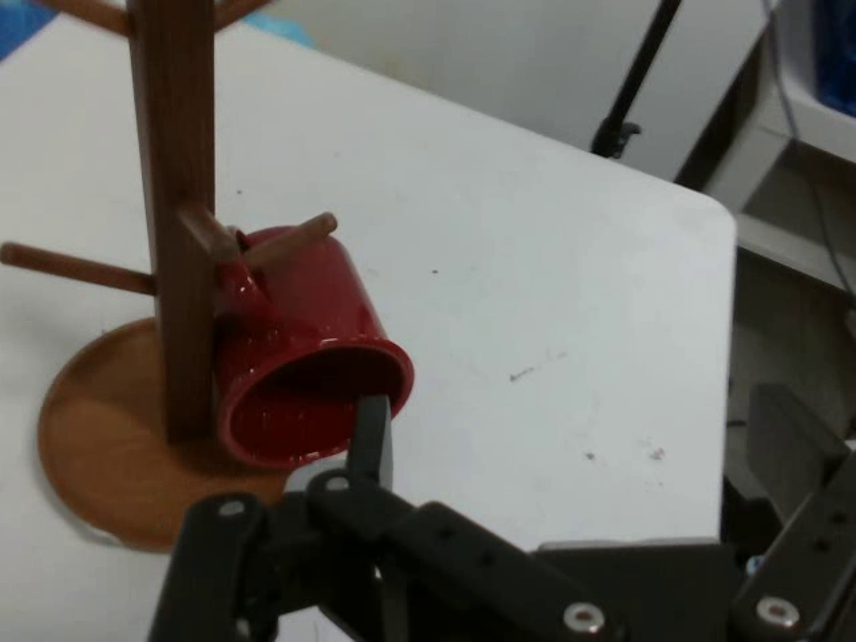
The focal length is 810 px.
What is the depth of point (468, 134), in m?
0.696
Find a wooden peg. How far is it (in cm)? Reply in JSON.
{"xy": [16, 254], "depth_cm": 31.0}
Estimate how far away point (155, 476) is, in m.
0.432
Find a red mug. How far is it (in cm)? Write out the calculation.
Position in the image: (301, 341)
Endpoints: (216, 377), (384, 333)
Span in pixels = sqrt((384 - 216)**2 + (377 - 333)**2) = 174 px
Actual span ~ 8.2 cm
Depth = focal length * actual span / span in pixels = 810 * 8.2 / 174 = 38.2 cm
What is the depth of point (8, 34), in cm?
69.7
